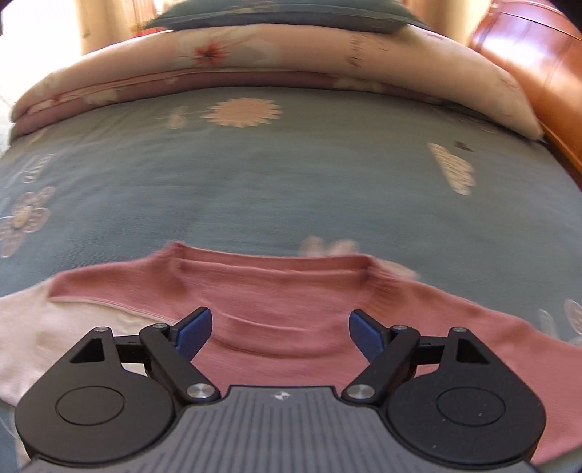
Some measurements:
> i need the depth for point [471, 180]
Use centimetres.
34.1 cm
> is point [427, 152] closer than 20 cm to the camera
no
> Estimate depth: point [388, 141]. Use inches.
15.7 in
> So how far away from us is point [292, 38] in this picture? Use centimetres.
45.4 cm
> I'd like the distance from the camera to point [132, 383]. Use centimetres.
5.5 cm
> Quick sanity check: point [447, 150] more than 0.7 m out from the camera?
no
